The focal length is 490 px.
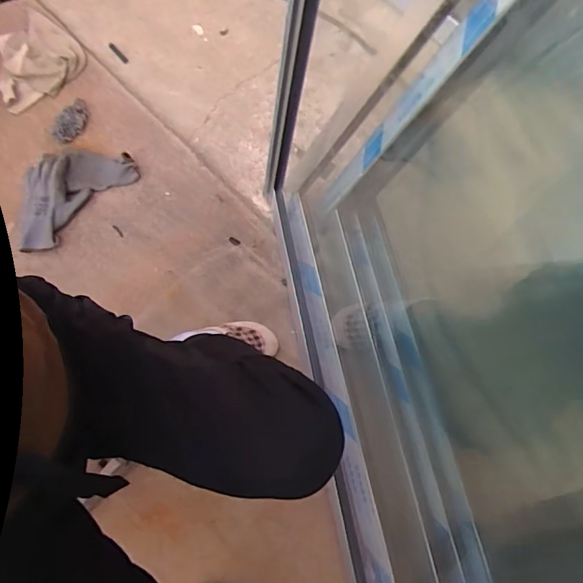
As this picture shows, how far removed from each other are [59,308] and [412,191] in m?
0.811

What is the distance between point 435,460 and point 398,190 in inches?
23.09

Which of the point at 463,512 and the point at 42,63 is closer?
the point at 463,512

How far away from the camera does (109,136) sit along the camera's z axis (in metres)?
1.135

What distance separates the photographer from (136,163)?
1.095 meters

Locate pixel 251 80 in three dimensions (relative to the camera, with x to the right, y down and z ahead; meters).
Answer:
(-0.096, -0.512, 1.179)

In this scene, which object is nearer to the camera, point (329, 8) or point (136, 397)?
point (136, 397)

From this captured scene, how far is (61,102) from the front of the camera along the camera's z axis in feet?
3.856

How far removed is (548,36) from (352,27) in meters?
0.455

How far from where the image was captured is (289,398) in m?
0.511

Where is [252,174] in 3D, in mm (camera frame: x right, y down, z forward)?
(-88, -265, 1105)

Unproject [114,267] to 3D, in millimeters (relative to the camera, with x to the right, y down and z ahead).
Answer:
(-377, -51, 1034)

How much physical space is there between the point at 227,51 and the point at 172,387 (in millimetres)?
1001

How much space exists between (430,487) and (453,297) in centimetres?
42.8

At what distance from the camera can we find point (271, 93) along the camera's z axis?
118.8cm

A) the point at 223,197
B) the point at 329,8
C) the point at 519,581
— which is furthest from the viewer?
the point at 329,8

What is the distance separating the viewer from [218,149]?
113.0cm

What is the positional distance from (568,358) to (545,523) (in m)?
0.338

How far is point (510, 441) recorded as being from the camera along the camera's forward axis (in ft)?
3.266

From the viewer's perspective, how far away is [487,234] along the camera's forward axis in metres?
1.110

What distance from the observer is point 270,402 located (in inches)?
20.25

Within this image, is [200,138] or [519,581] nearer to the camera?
[519,581]

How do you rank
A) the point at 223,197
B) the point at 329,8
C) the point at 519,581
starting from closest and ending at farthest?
the point at 519,581, the point at 223,197, the point at 329,8
